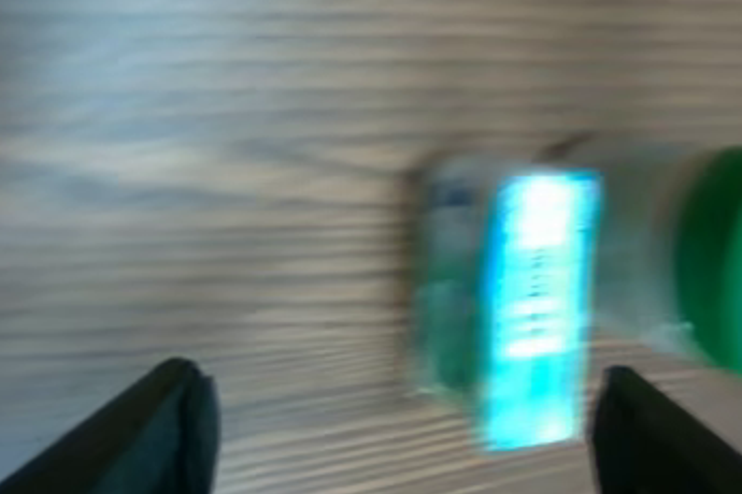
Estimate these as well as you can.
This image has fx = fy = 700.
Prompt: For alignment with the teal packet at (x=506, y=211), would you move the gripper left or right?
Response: right

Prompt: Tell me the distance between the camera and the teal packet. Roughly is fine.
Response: 18 cm

